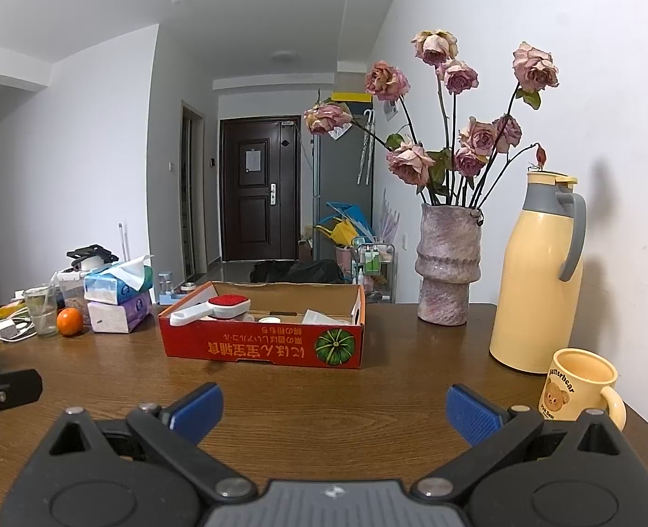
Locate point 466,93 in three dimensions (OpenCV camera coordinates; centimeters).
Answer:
(52.9, -66.8, 112.0)

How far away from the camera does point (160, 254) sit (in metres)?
3.052

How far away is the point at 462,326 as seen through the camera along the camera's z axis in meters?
0.675

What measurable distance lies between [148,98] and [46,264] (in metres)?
1.963

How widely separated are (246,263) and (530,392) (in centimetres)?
474.1

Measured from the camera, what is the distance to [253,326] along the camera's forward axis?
50.2cm

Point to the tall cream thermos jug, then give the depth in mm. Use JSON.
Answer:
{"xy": [538, 276], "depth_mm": 444}

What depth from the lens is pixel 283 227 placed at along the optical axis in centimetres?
508.4

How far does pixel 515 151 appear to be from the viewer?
32.80 inches

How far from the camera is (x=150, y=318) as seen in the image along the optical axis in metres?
0.713

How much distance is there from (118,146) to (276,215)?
8.974 ft

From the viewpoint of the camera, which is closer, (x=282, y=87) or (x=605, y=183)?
(x=605, y=183)

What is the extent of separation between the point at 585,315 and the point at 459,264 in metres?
0.293

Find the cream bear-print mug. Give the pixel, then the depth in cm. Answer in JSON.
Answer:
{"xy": [579, 385], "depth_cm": 30.0}

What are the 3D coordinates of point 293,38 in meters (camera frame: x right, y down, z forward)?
(-0.351, -2.511, 3.214)

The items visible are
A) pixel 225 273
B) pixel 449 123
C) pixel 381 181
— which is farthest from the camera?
pixel 225 273

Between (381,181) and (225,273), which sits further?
(225,273)

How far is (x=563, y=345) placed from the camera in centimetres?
44.9

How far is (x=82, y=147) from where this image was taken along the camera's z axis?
2540mm
